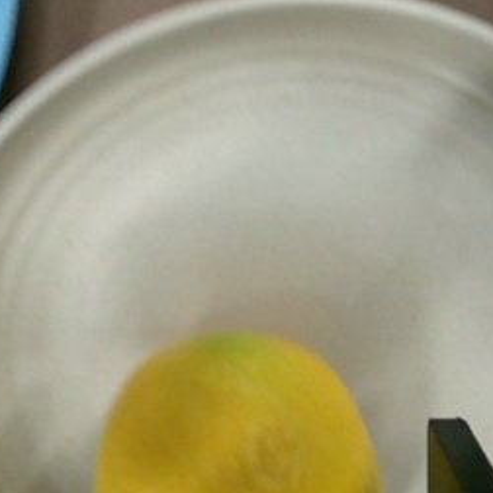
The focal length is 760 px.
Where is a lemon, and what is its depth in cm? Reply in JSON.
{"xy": [239, 474], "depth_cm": 14.6}
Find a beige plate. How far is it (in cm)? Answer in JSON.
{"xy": [409, 173], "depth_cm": 17.4}
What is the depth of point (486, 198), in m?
0.177
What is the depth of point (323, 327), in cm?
18.3
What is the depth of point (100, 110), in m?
0.167
